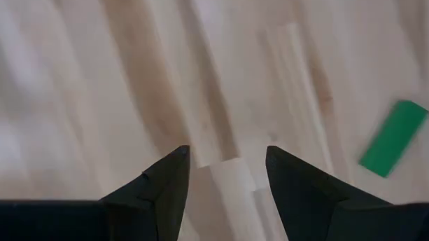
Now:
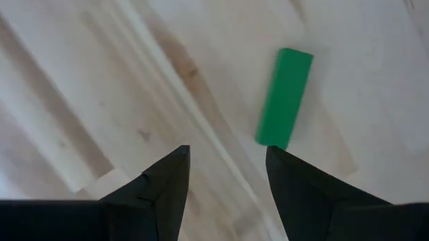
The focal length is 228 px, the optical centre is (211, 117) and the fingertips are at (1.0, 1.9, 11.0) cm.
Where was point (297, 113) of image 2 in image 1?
[403, 152]
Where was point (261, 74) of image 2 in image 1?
[378, 115]
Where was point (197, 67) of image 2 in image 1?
[332, 96]
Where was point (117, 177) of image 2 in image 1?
[238, 164]
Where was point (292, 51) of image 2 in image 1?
[411, 104]
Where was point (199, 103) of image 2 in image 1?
[324, 123]
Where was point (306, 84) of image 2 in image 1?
[415, 132]
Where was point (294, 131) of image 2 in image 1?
[396, 167]
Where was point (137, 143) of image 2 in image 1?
[265, 142]
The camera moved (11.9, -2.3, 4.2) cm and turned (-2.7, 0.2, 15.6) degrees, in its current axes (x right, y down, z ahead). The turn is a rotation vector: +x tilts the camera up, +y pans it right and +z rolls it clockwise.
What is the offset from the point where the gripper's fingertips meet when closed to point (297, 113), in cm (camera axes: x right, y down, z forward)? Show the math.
In image 1: (403, 152)
Lens distortion: small
With the camera's turn undone = (403, 152) rotated by (2.7, -0.2, -15.6) degrees = (402, 89)
Parallax in x = 402 - 297 = 105 px
Pixels from centre = 402 - 211 = 191 px
Depth = (focal length * move right - pixels from centre * move ahead) / parallax = (228 * 11.9 - 191 * 4.2) / 105 = (2713.2 - 802.2) / 105 = 1911 / 105 = 18.2 cm
Right of the camera = (x - centre x) * depth / focal length = (297 - 211) * 18.2 / 228 = 6.9 cm
Down from the camera = (y - centre y) * depth / focal length = (113 - 117) * 18.2 / 228 = -0.3 cm
Offset = (right, down, depth) - fingertips = (6.9, -0.3, 18.2) - (1.0, 1.9, 11.0) = (5.9, -2.2, 7.2) cm
Between the fingers? no
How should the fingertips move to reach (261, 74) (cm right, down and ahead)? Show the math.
In image 1: (378, 115)
Lens distortion: small
With the camera's turn undone = (378, 115) rotated by (2.7, -0.2, -15.6) degrees = (370, 59)
Parallax in x = 370 - 261 = 109 px
Pixels from centre = 370 - 211 = 159 px
Depth = (focal length * move right - pixels from centre * move ahead) / parallax = (228 * 11.9 - 159 * 4.2) / 109 = (2713.2 - 667.8) / 109 = 2045.4 / 109 = 18.8 cm
Right of the camera = (x - centre x) * depth / focal length = (261 - 211) * 18.8 / 228 = 4.1 cm
Down from the camera = (y - centre y) * depth / focal length = (74 - 117) * 18.8 / 228 = -3.5 cm
Offset = (right, down, depth) - fingertips = (4.1, -3.5, 18.8) - (1.0, 1.9, 11.0) = (3.1, -5.4, 7.8) cm
Between the fingers? no
